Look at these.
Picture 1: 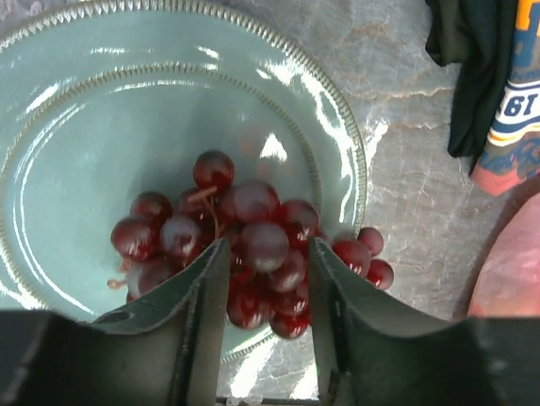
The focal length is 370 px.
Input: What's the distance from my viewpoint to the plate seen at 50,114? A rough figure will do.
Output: 16 cm.
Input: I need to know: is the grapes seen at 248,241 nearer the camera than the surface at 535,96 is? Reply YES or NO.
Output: YES.
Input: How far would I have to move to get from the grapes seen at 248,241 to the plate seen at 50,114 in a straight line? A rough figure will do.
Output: 10 cm.
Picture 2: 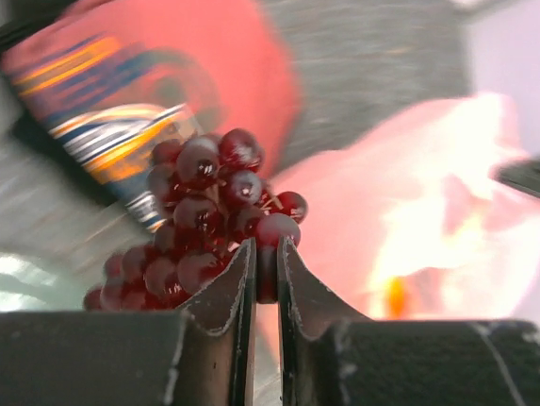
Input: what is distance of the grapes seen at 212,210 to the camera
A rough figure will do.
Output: 18 cm.
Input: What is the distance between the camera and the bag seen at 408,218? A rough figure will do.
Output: 29 cm.
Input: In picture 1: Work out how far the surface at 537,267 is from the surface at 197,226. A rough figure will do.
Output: 25 cm.
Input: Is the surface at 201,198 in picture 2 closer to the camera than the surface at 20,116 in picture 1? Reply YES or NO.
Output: NO.
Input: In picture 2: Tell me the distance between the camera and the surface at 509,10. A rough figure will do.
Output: 77 cm.
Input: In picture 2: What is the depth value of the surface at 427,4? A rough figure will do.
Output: 76 cm.
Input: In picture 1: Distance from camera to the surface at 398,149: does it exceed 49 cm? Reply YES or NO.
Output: NO.
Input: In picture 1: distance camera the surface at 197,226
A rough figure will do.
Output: 17 cm.
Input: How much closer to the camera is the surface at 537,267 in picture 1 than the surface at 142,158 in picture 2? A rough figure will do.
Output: 9 cm.
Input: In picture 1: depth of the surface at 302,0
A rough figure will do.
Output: 18 cm.
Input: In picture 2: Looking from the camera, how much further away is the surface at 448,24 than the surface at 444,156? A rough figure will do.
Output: 49 cm.
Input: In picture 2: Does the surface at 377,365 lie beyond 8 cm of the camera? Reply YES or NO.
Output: NO.
